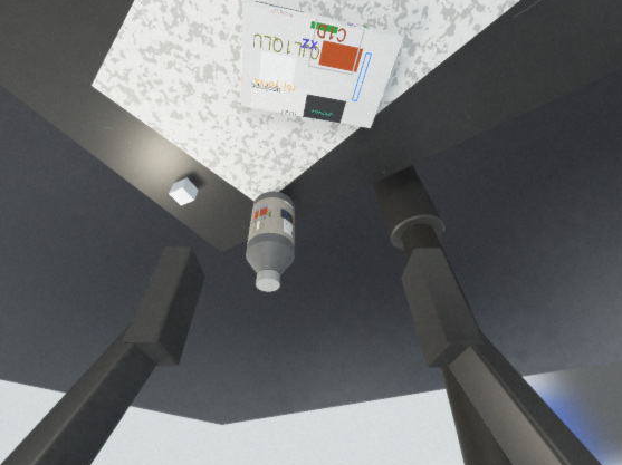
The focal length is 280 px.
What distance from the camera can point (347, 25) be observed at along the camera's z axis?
0.26m

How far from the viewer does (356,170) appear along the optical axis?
1.327ft

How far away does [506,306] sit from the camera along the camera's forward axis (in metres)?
2.14

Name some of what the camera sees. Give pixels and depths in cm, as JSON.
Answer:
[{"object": "box", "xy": [314, 65], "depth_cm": 27.9}, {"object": "bottle", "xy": [270, 239], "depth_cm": 35.7}, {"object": "cube", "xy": [183, 191], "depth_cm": 38.6}]

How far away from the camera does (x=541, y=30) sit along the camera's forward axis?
290 millimetres

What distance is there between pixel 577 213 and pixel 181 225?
2.00 metres

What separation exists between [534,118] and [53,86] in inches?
54.12

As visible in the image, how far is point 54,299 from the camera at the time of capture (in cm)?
181.9

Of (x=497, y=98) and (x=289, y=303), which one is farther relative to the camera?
(x=289, y=303)

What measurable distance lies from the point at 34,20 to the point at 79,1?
54 mm

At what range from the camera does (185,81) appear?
0.30 meters

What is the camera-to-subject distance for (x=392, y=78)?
31.5 cm

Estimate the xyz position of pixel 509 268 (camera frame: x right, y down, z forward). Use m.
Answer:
(1.233, 0.220, 1.770)

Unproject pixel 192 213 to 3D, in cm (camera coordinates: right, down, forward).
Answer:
(-19.7, -3.2, 45.1)

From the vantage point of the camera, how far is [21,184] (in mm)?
1150

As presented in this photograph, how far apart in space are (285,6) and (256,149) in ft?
0.53
